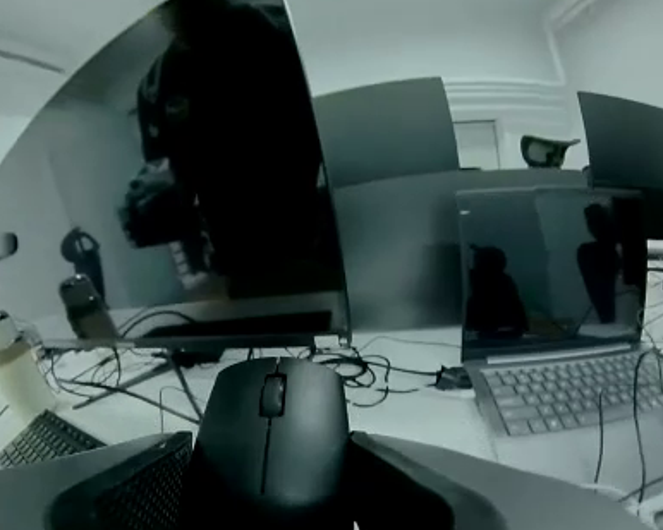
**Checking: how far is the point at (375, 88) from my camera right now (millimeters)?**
~516 mm

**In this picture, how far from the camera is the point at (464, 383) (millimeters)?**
~316 mm

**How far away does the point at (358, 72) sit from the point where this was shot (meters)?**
~2.775 m

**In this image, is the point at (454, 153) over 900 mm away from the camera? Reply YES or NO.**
NO

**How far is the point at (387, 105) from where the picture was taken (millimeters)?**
~524 mm

